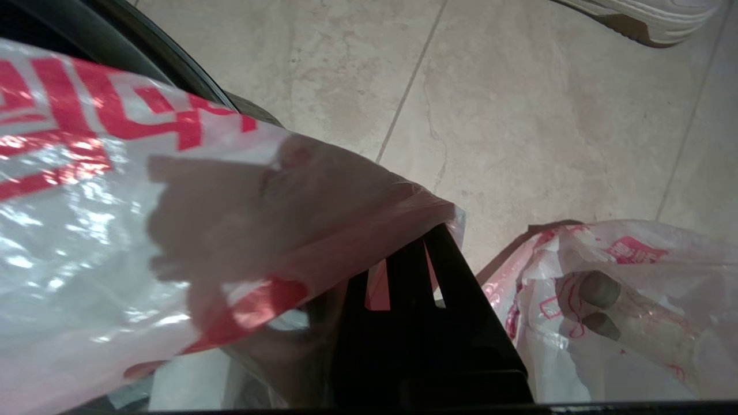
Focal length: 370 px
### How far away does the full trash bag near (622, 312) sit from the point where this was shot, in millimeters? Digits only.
338

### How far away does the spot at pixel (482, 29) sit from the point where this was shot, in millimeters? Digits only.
401

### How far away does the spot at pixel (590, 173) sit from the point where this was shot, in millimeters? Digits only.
402

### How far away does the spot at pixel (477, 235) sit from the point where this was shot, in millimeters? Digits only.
388

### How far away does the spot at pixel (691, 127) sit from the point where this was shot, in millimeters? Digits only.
415

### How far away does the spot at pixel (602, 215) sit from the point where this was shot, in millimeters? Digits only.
401

